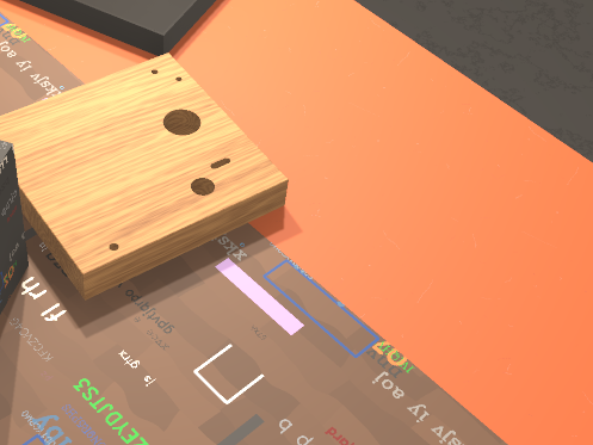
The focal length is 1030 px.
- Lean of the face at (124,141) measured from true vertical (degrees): 90
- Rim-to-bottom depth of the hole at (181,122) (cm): 1.6
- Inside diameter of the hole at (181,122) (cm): 2.7
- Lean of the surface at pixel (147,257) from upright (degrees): 0
